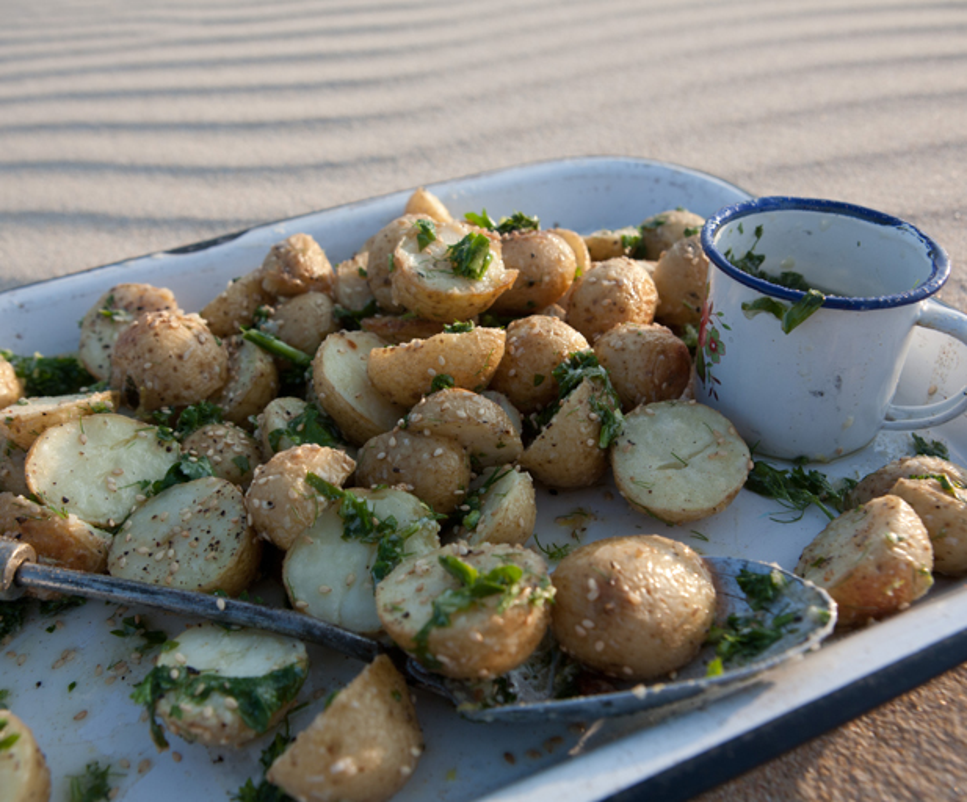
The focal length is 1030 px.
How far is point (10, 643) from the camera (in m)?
0.297
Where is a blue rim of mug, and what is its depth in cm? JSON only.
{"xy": [829, 209], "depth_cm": 33.8}
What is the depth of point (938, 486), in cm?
29.6
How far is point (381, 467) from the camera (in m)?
0.306
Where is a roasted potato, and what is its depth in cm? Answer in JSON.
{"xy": [475, 622], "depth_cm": 24.6}
